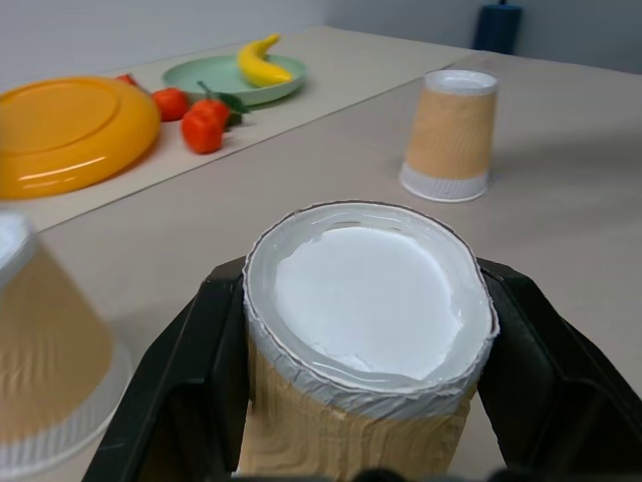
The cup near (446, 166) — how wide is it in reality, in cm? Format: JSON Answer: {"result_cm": 5.8}
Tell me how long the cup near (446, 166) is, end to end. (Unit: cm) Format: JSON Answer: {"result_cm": 9.9}
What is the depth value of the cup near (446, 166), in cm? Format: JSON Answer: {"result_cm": 29.3}
